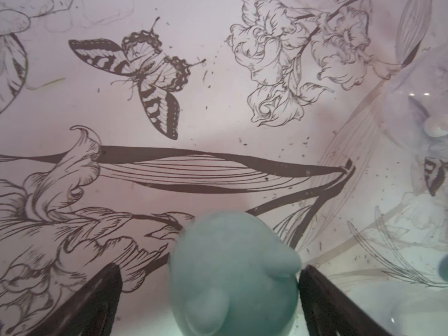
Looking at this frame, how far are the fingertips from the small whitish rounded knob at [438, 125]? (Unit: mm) 251 millimetres
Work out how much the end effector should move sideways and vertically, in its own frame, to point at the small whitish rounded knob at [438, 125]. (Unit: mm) 217 millimetres to the right / 33 millimetres up
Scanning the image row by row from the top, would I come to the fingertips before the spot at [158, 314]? yes
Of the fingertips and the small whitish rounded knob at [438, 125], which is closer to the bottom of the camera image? the fingertips
